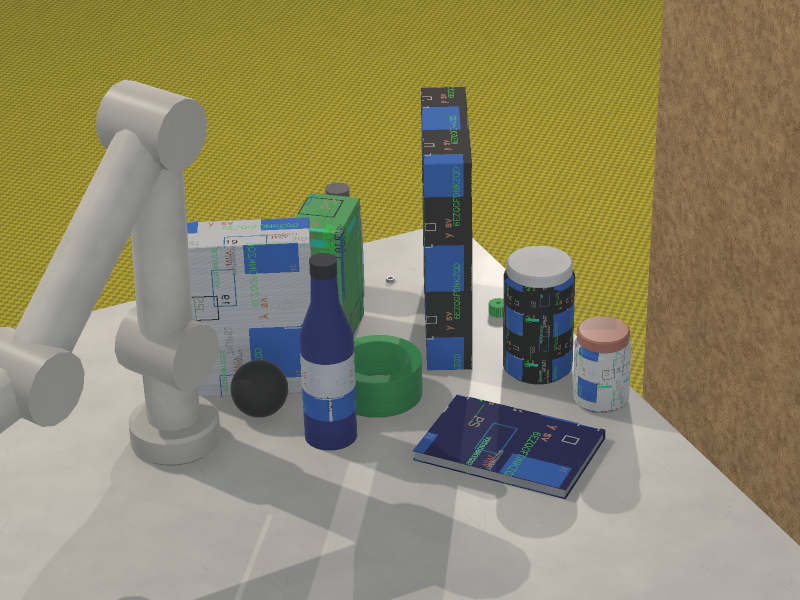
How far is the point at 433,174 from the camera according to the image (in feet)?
7.261

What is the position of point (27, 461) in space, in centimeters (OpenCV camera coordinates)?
(-41.9, 18.2, 220.5)

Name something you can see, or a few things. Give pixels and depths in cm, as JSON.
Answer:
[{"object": "box", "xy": [447, 227], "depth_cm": 224.8}]

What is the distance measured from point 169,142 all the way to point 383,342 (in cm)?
43.8

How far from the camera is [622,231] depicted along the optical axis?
13.791 ft

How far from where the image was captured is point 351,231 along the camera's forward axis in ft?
7.720

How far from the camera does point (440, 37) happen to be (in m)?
5.112

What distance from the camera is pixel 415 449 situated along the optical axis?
2188 millimetres

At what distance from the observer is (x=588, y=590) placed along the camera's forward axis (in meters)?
1.993

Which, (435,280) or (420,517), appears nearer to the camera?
(420,517)

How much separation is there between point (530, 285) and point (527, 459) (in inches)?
8.24

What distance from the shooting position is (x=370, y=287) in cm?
251.9

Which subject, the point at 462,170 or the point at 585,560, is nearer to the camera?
the point at 585,560

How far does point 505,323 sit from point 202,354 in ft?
1.222

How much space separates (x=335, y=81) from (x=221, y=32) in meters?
0.446

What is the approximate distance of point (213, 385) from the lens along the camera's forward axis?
7.549 feet

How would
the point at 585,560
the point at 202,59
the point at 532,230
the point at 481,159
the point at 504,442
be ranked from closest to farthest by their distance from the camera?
the point at 585,560, the point at 504,442, the point at 532,230, the point at 481,159, the point at 202,59

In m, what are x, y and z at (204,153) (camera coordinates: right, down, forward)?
(-0.455, -0.341, 4.562)
